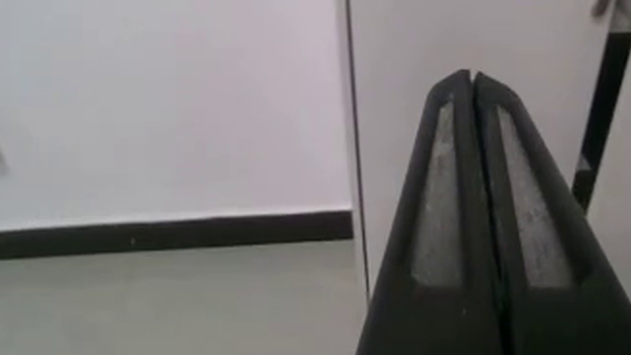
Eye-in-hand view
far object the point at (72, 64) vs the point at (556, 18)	the point at (72, 64)
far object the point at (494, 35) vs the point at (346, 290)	the point at (346, 290)
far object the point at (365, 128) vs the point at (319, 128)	the point at (319, 128)
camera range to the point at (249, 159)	995mm
